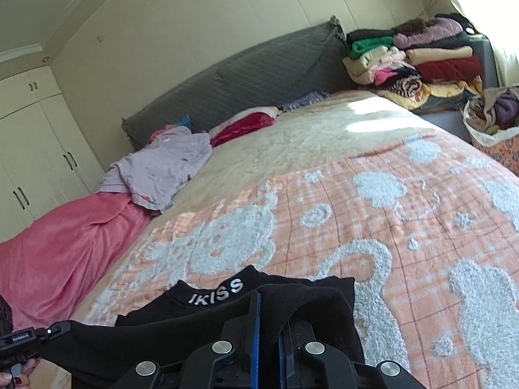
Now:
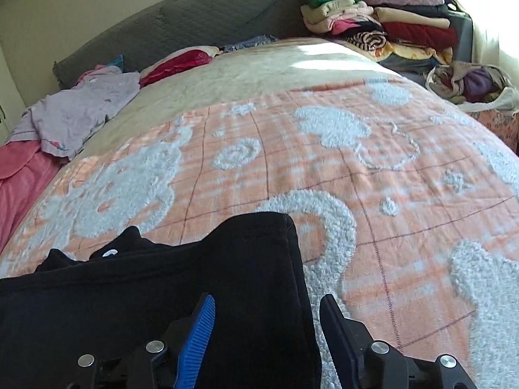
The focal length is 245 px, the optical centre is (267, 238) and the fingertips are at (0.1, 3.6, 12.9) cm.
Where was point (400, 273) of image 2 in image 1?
[417, 282]
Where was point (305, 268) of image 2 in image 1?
[362, 284]
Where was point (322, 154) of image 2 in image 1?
[373, 214]
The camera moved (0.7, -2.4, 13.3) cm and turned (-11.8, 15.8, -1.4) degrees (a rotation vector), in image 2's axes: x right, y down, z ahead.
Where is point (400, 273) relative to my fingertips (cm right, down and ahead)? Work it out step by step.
Same point in image 1: (417, 282)
Lens distortion: too large to triangulate
Estimated depth ~ 14.7 cm
Right of the camera ~ 9.0 cm
Down from the camera ~ 2.4 cm
From the fingertips = (right, down, depth) - fingertips = (9.0, 2.4, 14.7) - (0.1, 3.6, 12.9) = (8.9, -1.2, 1.8) cm
Between the fingers? no
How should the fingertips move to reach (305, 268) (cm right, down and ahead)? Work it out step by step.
Same point in image 1: (362, 284)
Lens distortion: too large to triangulate
Estimated depth ~ 16.8 cm
Right of the camera = (x - centre x) * depth / focal length = (305 - 267) * 16.8 / 245 = 2.6 cm
Down from the camera = (y - centre y) * depth / focal length = (268 - 238) * 16.8 / 245 = 2.1 cm
From the fingertips = (right, down, depth) - fingertips = (2.6, 2.1, 16.8) - (0.1, 3.6, 12.9) = (2.5, -1.5, 3.9) cm
Between the fingers? no
